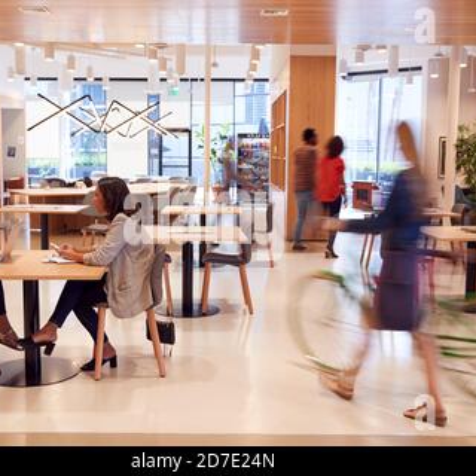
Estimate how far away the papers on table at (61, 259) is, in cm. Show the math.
Opposite edges: (45, 258), (74, 263)
Actual span ≈ 19.0 cm
Span in pixels = √((74 - 45)² + (263 - 258)²) = 29 px
Focal length ≈ 690 px
Distance = focal length × actual span / span in pixels = 690 × 19.0 / 29 = 452.1 cm
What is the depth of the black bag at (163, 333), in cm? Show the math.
Opposite edges: (146, 332), (175, 332)
Actual span ≈ 20.4 cm
Span in pixels = 175 - 146 = 29 px
Distance = focal length × actual span / span in pixels = 690 × 20.4 / 29 = 485.4 cm
